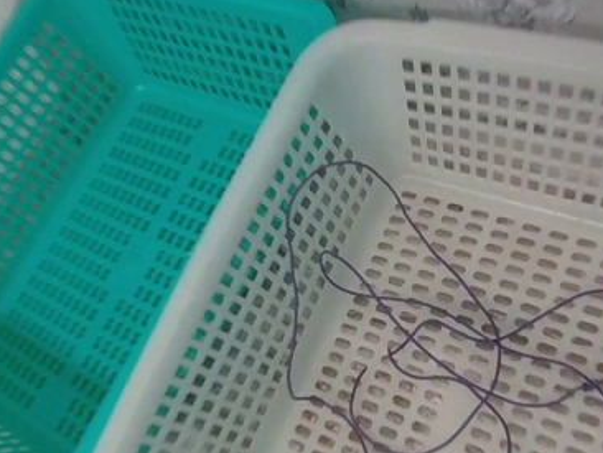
the spot at pixel (595, 196) depth from viewpoint ... 35.5cm.
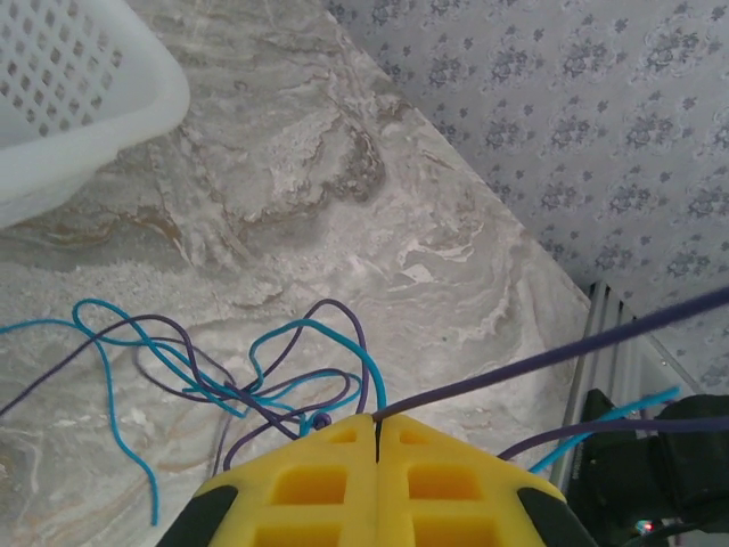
the spot at pixel (257, 324) depth from viewpoint ... 29.4cm.
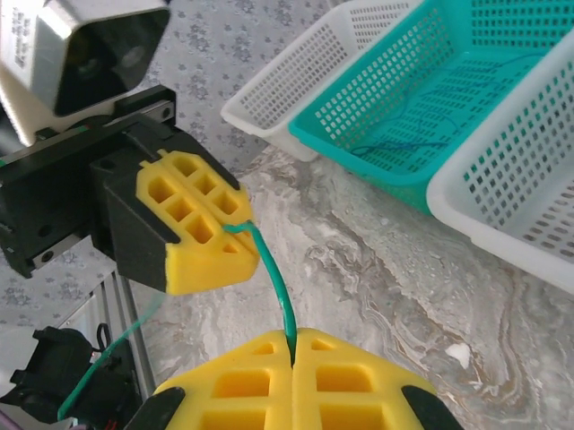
the spot at pixel (140, 209) depth from viewpoint ... 13.5cm.
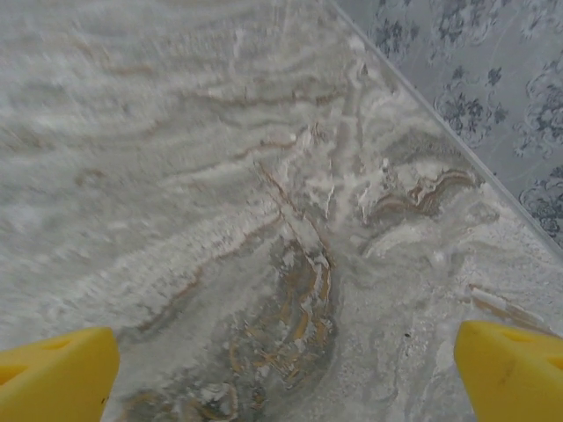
the spot at pixel (485, 23) depth from viewpoint ... 26.6cm.
